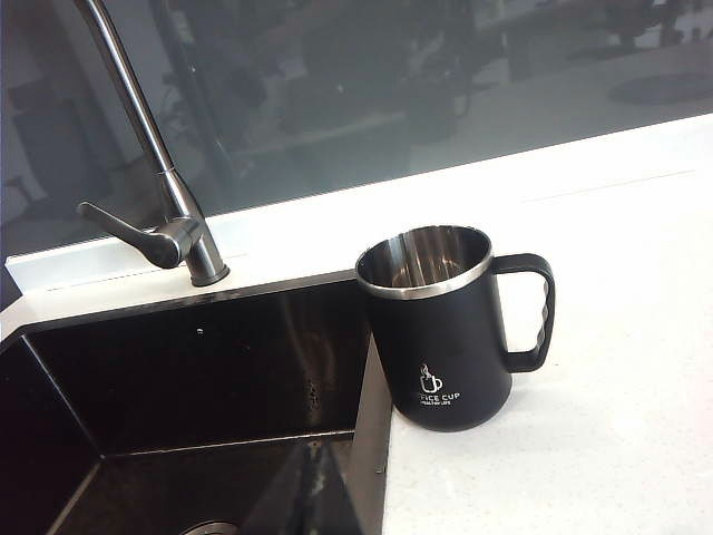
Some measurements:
the mug grasp width (m): 0.11
the sink-the mug closer to camera: mug
